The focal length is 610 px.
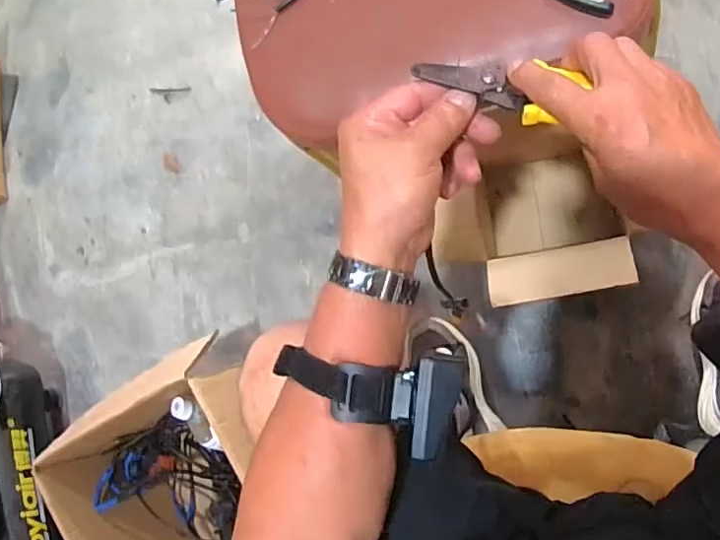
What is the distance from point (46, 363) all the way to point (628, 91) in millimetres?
1300

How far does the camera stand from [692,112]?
0.297 metres

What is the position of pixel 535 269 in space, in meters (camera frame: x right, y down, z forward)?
(0.238, 0.002, 0.806)

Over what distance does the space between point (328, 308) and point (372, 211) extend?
65 millimetres

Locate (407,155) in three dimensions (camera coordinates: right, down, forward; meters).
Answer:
(0.027, -0.067, 0.349)

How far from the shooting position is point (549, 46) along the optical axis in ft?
1.434

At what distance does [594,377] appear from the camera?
0.842 meters

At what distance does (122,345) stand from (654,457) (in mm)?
943

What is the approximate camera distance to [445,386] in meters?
0.377

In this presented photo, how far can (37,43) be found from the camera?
1262 millimetres

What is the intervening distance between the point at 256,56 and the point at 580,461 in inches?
20.50

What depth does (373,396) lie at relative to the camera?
1.194ft

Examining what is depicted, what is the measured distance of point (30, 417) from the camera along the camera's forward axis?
105.2 centimetres

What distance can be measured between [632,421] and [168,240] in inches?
33.67

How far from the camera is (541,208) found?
0.867 metres

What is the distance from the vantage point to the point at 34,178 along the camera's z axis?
49.20 inches

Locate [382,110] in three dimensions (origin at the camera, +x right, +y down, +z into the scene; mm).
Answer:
(13, -99, 370)
